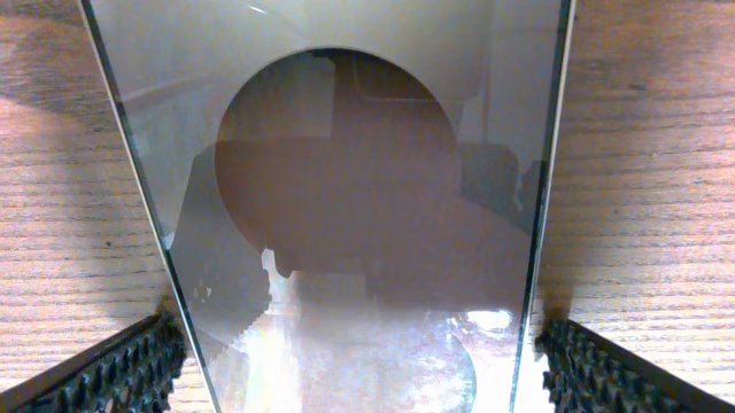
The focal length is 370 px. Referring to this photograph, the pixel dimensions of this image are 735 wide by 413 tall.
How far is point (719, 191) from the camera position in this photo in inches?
3.13

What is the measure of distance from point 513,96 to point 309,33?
0.04m

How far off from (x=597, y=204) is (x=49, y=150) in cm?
11.8

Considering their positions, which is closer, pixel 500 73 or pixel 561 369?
pixel 500 73

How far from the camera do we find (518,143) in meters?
0.07

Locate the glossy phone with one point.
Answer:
(343, 196)

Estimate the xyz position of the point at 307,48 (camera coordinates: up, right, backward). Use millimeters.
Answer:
(26, -10, -62)

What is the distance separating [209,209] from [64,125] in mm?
35

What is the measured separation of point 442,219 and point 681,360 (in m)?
0.08

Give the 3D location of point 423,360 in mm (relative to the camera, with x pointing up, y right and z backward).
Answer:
(-37, 13, -90)

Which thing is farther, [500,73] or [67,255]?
[67,255]

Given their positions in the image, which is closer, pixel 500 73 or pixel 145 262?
pixel 500 73

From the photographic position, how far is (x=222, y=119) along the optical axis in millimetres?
67

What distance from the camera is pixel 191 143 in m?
0.07

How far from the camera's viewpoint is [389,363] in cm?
9.0

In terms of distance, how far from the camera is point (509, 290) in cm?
8.3

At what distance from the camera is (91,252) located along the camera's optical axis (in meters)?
0.09

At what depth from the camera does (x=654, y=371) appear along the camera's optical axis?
67 mm
